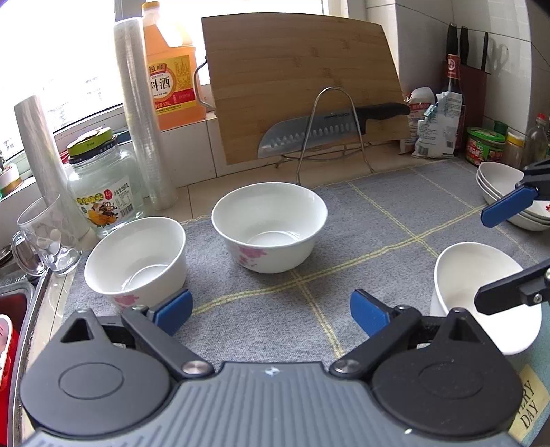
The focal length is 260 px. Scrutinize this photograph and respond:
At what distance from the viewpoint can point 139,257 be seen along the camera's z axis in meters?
0.258

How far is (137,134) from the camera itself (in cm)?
31.4

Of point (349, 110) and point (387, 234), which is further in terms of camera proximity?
point (349, 110)

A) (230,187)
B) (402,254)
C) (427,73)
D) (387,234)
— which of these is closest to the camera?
(402,254)

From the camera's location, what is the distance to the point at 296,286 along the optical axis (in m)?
0.237

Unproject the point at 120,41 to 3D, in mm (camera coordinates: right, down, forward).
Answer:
(-204, -244, 232)

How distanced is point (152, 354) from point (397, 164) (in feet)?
1.648

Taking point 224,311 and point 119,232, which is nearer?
point 224,311

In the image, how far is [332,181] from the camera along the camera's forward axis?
0.406 m

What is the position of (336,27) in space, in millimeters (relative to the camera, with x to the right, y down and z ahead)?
(111, -354, 357)

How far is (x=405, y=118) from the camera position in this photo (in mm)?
418

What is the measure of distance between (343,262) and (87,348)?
0.787 feet

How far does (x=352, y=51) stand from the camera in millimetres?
374

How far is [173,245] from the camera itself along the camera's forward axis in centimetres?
25.4

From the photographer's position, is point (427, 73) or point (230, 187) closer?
point (230, 187)

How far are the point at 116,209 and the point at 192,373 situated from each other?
1.079 feet

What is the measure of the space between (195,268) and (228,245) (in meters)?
0.066

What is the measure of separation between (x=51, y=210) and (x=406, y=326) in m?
0.365

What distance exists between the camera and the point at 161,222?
0.255m

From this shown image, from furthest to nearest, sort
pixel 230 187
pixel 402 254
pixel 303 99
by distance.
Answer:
pixel 230 187, pixel 303 99, pixel 402 254

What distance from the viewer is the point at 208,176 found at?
452 millimetres

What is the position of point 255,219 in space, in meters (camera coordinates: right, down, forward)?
(-0.022, -0.005, 0.291)

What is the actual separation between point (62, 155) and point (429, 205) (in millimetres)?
645
